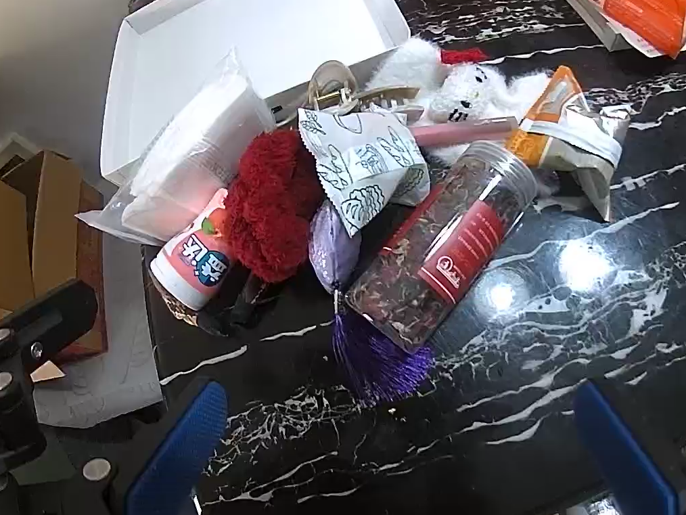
| the red label @ (469, 243) measured length (millimetres) | 62 |
